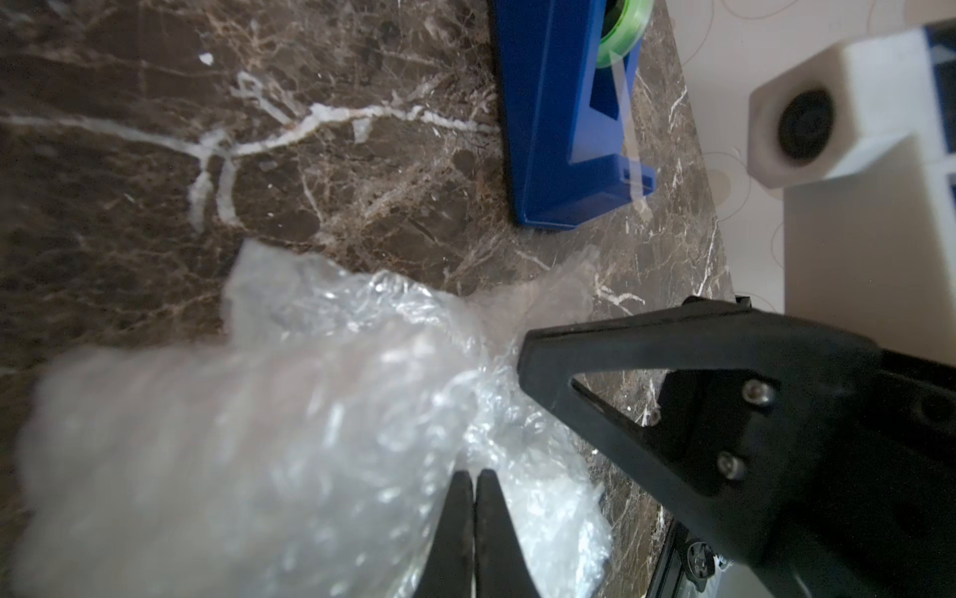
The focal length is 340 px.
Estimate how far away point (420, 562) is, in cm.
14.4
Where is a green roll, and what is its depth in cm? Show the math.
Location: (629, 21)
Opposite edges: (602, 29), (641, 36)
Size in pixels = √((641 - 602)² + (36 - 29)²) = 40 px
Actual size ≈ 2.0 cm
Depth = focal length · actual size / size in pixels = 340 · 2.0 / 40 = 17.0 cm
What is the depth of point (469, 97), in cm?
19.3
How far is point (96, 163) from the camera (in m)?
0.098
